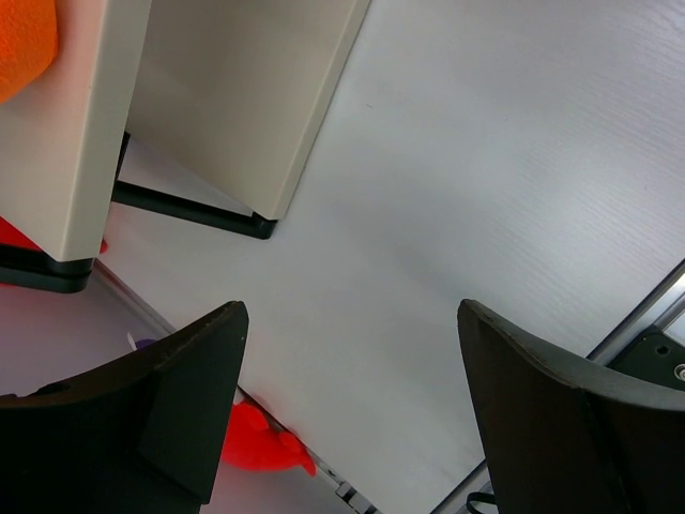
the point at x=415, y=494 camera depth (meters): 0.43
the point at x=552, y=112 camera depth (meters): 0.32
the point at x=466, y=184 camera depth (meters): 0.35
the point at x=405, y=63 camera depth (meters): 0.35
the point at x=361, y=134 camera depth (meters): 0.38
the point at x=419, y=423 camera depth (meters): 0.41
